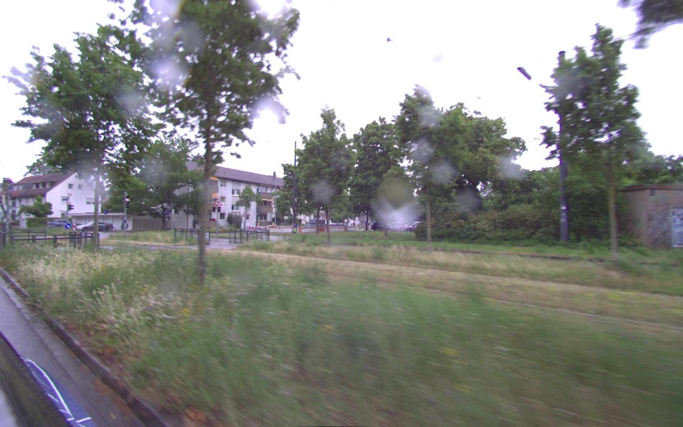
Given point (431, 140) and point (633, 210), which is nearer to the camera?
point (431, 140)

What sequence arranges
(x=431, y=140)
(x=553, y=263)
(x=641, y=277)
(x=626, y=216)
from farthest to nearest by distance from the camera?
(x=626, y=216) → (x=431, y=140) → (x=553, y=263) → (x=641, y=277)

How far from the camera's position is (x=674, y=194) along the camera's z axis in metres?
18.5

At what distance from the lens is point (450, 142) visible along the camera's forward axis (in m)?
13.8

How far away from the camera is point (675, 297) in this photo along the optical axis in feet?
23.5

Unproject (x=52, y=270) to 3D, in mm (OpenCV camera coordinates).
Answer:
(-6212, 1231, 7761)

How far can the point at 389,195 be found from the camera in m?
31.1

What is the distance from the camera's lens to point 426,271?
36.0 ft

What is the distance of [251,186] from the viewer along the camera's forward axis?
6744 cm

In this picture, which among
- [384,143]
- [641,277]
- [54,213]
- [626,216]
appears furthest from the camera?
[54,213]

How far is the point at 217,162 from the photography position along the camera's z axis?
6.50m

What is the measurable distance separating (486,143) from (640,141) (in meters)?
17.3

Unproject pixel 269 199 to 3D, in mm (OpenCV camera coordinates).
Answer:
(-13108, -2508, 69737)

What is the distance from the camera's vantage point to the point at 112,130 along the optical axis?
10.6m

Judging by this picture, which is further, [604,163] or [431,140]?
[431,140]

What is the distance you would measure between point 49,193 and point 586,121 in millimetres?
82087

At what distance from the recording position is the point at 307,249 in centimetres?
1662

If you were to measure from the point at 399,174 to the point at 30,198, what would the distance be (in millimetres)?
76470

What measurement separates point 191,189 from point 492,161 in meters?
46.3

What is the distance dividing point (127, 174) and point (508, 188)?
25.0m

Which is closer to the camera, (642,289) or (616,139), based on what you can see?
(642,289)

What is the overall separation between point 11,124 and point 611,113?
671 inches

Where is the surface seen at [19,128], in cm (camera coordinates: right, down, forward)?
(-895, -231, 1002)
